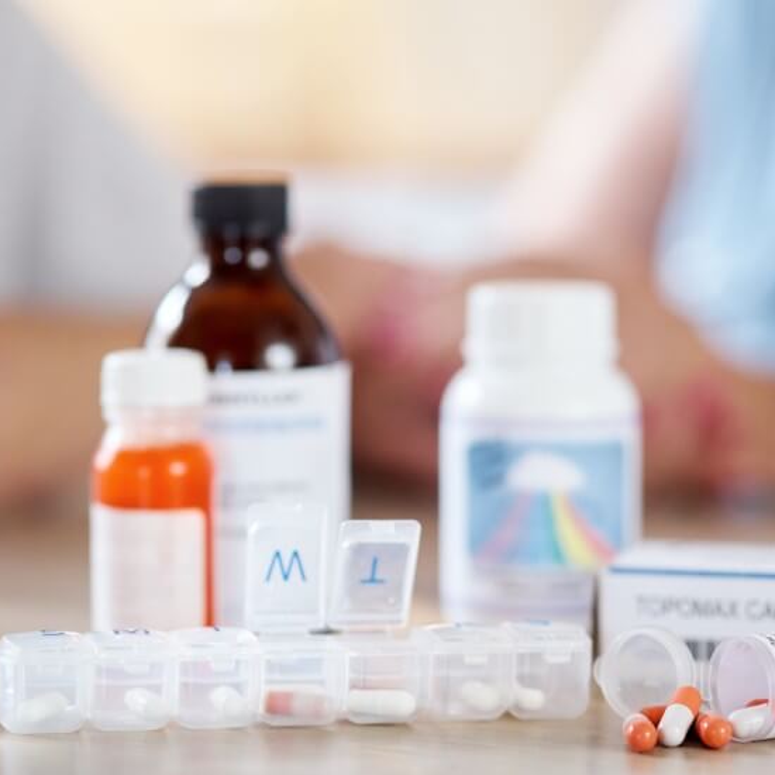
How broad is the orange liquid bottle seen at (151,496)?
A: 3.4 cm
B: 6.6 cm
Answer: A: 3.4 cm
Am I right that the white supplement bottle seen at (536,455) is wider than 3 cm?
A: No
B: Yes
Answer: B: Yes
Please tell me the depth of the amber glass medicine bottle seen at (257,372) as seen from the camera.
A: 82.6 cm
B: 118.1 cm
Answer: A: 82.6 cm
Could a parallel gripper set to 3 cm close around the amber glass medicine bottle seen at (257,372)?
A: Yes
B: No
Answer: B: No
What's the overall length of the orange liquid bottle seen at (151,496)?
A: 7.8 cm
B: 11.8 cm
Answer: A: 7.8 cm
